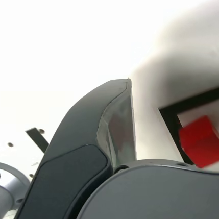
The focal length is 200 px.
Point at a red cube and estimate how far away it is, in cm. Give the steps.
Location: (203, 140)
Endpoints: (190, 123), (213, 163)
Apparent size = √((213 − 190)² + (163 − 123)²) = 46 px
Real size ≈ 5.4 cm
Depth = focal length × real size / apparent size = 200 × 5.4 / 46 = 23.5 cm
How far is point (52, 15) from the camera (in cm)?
21.3
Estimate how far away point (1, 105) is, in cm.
27.3
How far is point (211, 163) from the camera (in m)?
0.237
